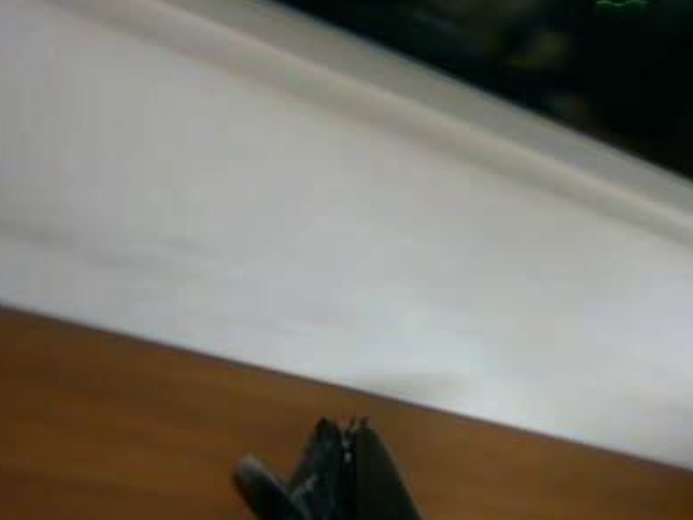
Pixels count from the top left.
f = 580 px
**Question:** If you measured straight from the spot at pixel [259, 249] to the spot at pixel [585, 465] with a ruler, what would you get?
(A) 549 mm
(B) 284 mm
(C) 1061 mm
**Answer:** A

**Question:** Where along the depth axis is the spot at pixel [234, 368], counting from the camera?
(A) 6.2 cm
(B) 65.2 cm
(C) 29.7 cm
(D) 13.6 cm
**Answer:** B

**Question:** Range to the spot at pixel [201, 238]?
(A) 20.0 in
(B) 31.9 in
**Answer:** A

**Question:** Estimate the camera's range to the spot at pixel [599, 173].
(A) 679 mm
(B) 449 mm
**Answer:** B

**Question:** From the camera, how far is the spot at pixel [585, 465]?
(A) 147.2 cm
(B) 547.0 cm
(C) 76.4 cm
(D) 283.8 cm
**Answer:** C

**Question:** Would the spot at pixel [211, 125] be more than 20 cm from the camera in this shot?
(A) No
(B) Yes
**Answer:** B

